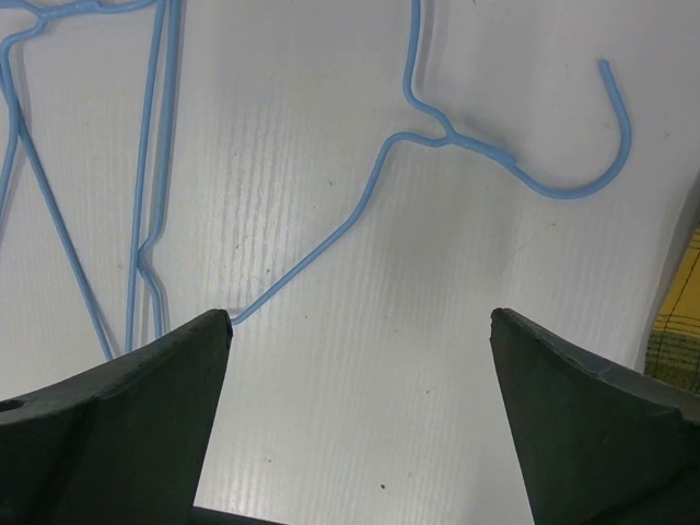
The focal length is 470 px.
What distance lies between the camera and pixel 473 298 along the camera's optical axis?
23.9cm

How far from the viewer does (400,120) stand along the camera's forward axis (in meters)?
0.224

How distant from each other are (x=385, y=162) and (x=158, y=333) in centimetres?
15.8

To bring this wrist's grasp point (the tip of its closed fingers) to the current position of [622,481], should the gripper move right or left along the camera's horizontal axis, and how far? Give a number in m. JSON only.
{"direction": "right", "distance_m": 0.041}

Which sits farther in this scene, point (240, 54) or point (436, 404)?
point (436, 404)

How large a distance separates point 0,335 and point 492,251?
0.290 m

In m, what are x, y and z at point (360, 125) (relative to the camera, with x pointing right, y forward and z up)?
(0.005, 0.227, 0.066)

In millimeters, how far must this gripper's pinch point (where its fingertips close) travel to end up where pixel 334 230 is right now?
99

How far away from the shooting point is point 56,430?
0.067 metres

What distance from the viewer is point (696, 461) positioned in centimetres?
5.7

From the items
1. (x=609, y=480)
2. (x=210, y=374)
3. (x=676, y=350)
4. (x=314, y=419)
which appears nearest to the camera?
(x=609, y=480)

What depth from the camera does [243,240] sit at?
0.821 feet

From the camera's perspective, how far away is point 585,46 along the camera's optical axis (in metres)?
0.205

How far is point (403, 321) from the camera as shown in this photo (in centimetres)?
24.8

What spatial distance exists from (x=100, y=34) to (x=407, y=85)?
0.154 m

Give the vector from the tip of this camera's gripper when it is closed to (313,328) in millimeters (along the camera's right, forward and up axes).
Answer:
(-22, 107, -18)

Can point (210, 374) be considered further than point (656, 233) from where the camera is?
No

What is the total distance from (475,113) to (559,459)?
0.165 meters

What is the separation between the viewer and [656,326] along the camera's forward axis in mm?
223

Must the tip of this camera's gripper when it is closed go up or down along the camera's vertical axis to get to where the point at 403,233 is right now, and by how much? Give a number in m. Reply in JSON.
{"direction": "up", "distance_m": 0.032}

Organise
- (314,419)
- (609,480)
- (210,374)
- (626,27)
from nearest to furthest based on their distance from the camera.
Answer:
(609,480), (210,374), (626,27), (314,419)

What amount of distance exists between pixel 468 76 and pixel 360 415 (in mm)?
185

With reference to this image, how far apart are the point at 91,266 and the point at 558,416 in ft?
0.838

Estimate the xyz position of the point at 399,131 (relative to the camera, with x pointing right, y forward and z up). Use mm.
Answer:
(24, 225, 62)

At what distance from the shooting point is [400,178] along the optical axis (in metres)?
0.230

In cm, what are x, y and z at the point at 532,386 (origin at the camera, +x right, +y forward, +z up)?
(4.4, 11.2, -3.0)

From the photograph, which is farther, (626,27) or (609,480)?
(626,27)
